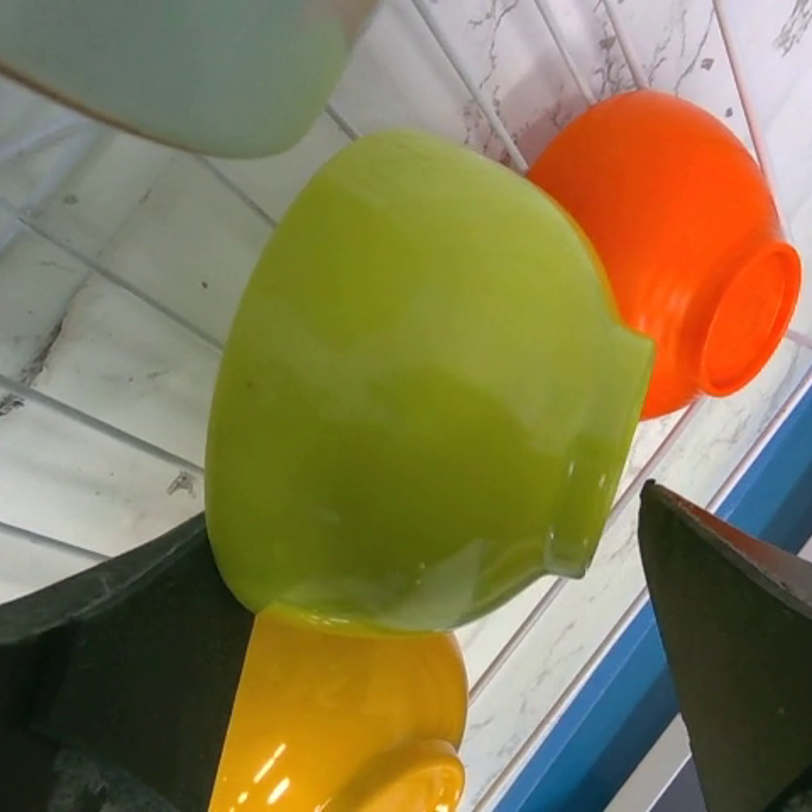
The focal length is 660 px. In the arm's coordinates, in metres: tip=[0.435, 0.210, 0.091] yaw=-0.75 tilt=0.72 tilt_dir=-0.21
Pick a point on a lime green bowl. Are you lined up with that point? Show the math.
Lime green bowl: at (413, 389)
Where the gripper would land if lowered straight down: (304, 377)
Gap right in the picture ≈ -0.025 m (as if seen from straight overhead; perspective puts the point's pixel right of the landing spot)
Gap up in the picture ≈ 0.048 m
Picture right, in the arm's axes = (cos(yaw), sin(yaw)) = (cos(-0.75), sin(-0.75)) = (0.732, -0.682)
Picture up, in the arm's axes = (-sin(yaw), cos(yaw)) = (0.682, 0.732)
Move = gap right × picture right + gap up × picture up = -0.025 × (0.732, -0.682) + 0.048 × (0.682, 0.732) = (0.014, 0.052) m
Goal = tip + move = (0.435, 0.210) + (0.014, 0.052) = (0.449, 0.262) m
Distance to move = √(0.014² + 0.052²) = 0.054 m
Lined up (within 0.02 m)? 0.054 ≥ 0.02, so no
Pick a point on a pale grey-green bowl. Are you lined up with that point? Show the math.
Pale grey-green bowl: at (159, 68)
Where the gripper would land if lowered straight down: (304, 377)
Gap right in the picture ≈ -0.053 m
Gap up in the picture ≈ 0.090 m
Picture right, in the arm's axes = (cos(yaw), sin(yaw)) = (cos(-0.75), sin(-0.75)) = (0.732, -0.682)
Picture up, in the arm's axes = (-sin(yaw), cos(yaw)) = (0.682, 0.732)
Move = gap right × picture right + gap up × picture up = -0.053 × (0.732, -0.682) + 0.090 × (0.682, 0.732) = (0.023, 0.102) m
Goal = tip + move = (0.435, 0.210) + (0.023, 0.102) = (0.458, 0.312) m
Distance to move = √(0.023² + 0.102²) = 0.105 m
Lined up (within 0.02 m)? 0.105 ≥ 0.02, so no
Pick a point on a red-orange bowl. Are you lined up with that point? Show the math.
Red-orange bowl: at (684, 271)
Where the gripper would land if lowered straight down: (304, 377)
Gap right in the picture ≈ 0.080 m
Gap up in the picture ≈ 0.036 m
Picture right, in the arm's axes = (cos(yaw), sin(yaw)) = (cos(-0.75), sin(-0.75)) = (0.732, -0.682)
Picture up, in the arm's axes = (-sin(yaw), cos(yaw)) = (0.682, 0.732)
Move = gap right × picture right + gap up × picture up = 0.080 × (0.732, -0.682) + 0.036 × (0.682, 0.732) = (0.083, -0.028) m
Goal = tip + move = (0.435, 0.210) + (0.083, -0.028) = (0.518, 0.182) m
Distance to move = √(0.083² + (-0.028)²) = 0.088 m
Lined up (within 0.02 m)? 0.088 ≥ 0.02, so no
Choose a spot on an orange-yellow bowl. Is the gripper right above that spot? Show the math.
Orange-yellow bowl: at (344, 729)
Where the gripper would land if lowered straight down: (304, 377)
Gap right in the picture ≈ -0.029 m (as if seen from straight overhead; perspective puts the point's pixel right of the landing spot)
Gap up in the picture ≈ -0.067 m
Picture right, in the arm's axes = (cos(yaw), sin(yaw)) = (cos(-0.75), sin(-0.75)) = (0.732, -0.682)
Picture up, in the arm's axes = (-sin(yaw), cos(yaw)) = (0.682, 0.732)
Move = gap right × picture right + gap up × picture up = -0.029 × (0.732, -0.682) + (-0.067) × (0.682, 0.732) = (-0.067, -0.029) m
Goal = tip + move = (0.435, 0.210) + (-0.067, -0.029) = (0.368, 0.181) m
Distance to move = √((-0.067)² + (-0.029)²) = 0.073 m
Lined up (within 0.02 m)? 0.073 ≥ 0.02, so no
